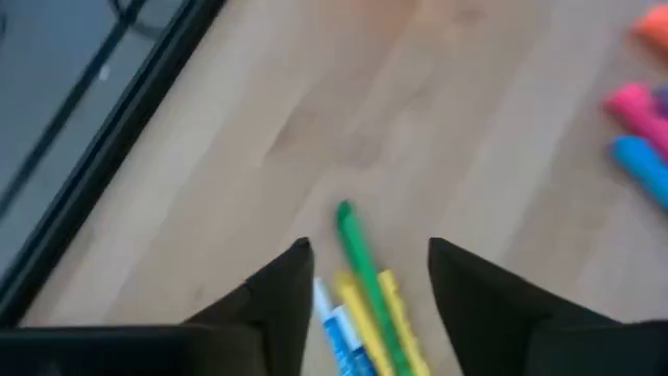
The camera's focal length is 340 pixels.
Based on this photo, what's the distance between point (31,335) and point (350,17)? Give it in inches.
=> 11.6 inches.
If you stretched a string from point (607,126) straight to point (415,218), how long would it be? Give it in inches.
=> 5.8 inches.
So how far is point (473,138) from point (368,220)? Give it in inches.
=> 3.8 inches.
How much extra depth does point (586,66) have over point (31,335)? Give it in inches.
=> 8.2 inches.
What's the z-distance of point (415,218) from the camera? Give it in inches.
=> 9.6 inches.
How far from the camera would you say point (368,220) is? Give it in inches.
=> 9.8 inches.
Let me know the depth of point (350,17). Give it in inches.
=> 11.0 inches.
